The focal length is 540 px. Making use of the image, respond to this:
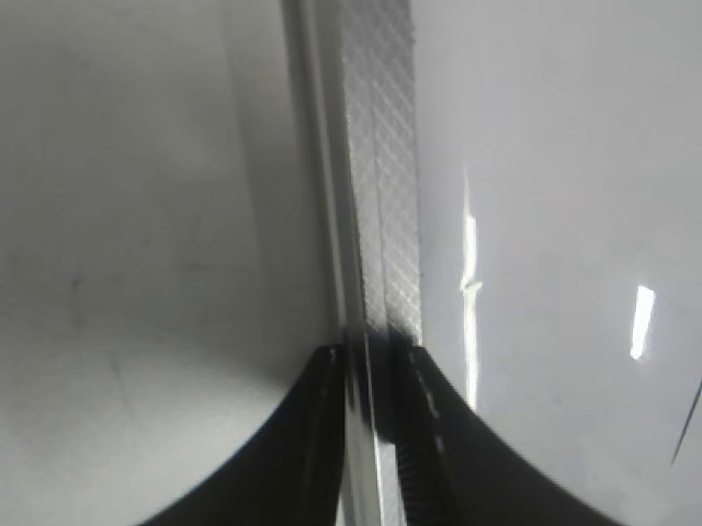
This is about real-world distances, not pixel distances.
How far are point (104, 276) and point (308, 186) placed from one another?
39 mm

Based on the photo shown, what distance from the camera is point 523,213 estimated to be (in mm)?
128

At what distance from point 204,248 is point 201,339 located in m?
0.018

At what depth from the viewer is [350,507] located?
0.137 meters

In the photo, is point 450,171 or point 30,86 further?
point 450,171

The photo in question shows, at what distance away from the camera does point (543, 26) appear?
114 mm

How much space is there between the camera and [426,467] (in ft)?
0.267

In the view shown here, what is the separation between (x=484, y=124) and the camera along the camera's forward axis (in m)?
0.116

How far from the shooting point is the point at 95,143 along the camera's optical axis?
0.281 feet

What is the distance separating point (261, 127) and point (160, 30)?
0.022 m

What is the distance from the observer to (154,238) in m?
0.094

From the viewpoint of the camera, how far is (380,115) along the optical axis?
10.0 centimetres

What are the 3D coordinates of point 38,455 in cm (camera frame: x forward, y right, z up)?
(9.9, -5.7, -3.8)

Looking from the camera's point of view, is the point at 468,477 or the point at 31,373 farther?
the point at 31,373

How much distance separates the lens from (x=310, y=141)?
3.98 inches

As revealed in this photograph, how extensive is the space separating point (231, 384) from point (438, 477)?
2.07 inches

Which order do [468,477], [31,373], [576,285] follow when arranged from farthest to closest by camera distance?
1. [576,285]
2. [31,373]
3. [468,477]

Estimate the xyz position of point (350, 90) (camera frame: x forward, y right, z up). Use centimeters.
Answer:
(9.7, 0.0, 2.8)

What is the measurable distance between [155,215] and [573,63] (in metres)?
0.095

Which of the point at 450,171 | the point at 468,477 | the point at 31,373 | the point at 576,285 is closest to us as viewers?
the point at 468,477

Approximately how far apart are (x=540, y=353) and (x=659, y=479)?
0.305ft

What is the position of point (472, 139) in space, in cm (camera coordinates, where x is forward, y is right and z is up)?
(11.5, 2.6, 2.3)

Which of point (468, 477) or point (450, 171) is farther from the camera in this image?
point (450, 171)
